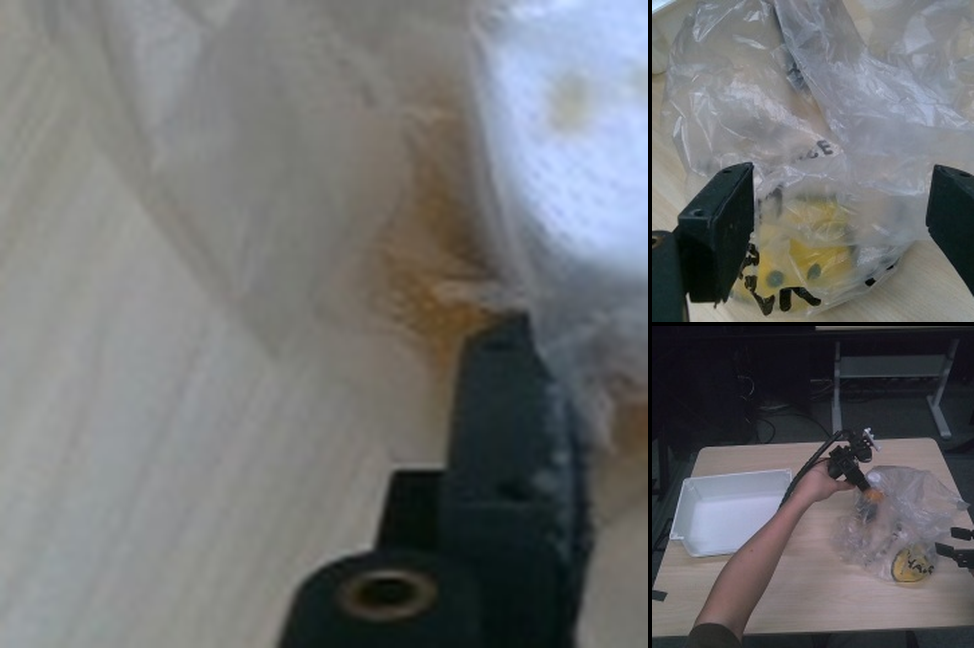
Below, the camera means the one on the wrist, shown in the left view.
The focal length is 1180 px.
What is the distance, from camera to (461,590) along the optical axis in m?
0.071

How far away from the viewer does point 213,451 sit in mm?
261

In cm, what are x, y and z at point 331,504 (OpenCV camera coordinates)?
(0.3, 3.9, 25.5)

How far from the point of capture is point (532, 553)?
0.076 m

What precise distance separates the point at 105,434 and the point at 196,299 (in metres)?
0.035

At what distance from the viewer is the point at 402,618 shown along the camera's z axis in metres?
0.069

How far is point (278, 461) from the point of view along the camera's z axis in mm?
259

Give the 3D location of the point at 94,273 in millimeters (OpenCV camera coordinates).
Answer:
(-49, -11, 273)

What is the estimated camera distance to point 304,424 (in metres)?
0.260

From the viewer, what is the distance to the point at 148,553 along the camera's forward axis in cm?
25.9

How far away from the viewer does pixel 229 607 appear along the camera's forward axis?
0.254 meters

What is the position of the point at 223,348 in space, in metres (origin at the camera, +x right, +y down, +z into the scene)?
(-0.021, 0.005, 0.266)

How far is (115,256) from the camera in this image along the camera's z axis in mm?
273
